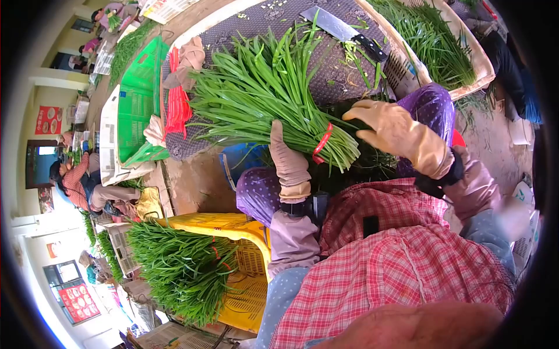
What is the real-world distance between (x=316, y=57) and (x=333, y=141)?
22.8 cm

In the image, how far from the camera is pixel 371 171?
493mm

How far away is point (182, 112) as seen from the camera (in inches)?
19.31

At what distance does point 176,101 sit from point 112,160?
113.8 cm

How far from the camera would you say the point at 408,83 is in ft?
1.399

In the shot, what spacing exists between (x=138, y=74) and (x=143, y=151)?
67.6cm

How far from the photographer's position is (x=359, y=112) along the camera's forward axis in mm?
271

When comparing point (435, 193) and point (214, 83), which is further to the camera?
point (214, 83)

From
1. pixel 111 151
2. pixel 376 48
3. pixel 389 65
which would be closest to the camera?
pixel 376 48

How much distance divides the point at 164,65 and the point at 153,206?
41.58 inches

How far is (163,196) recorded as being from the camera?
3.662ft

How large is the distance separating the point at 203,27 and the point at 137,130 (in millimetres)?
765

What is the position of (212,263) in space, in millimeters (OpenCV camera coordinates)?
(-311, 473, 786)

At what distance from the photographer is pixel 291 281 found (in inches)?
9.94

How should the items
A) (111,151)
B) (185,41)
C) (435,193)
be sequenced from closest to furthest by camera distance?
(435,193)
(185,41)
(111,151)

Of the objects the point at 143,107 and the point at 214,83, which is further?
the point at 143,107

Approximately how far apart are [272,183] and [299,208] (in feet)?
0.297

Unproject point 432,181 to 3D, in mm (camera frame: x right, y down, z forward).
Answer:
(263, 19, 210)

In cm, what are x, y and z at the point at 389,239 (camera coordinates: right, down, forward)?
(15.6, 9.4, 19.2)

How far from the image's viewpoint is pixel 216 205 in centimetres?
94.2

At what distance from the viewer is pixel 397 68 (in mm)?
435

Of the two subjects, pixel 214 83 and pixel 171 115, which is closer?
pixel 214 83

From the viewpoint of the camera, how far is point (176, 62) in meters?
0.497
